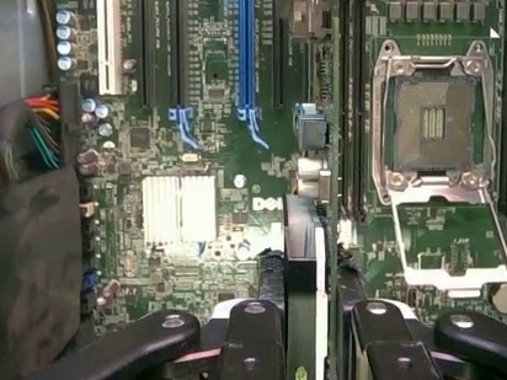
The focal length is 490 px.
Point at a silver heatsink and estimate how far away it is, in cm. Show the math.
Location: (179, 208)
Opposite edges: (143, 211), (216, 209)
Size in pixels = √((216 − 143)² + (211 − 209)²) = 73 px
Real size ≈ 4.4 cm
Distance = focal length × real size / size in pixels = 490 × 4.4 / 73 = 29.5 cm
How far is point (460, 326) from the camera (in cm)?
9.6
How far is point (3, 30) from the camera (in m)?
0.248
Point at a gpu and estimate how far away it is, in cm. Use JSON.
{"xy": [308, 293], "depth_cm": 13.1}
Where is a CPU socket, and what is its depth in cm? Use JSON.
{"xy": [431, 117], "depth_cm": 30.1}
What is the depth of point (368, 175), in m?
0.303
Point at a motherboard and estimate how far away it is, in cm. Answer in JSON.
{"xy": [186, 67], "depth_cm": 29.6}
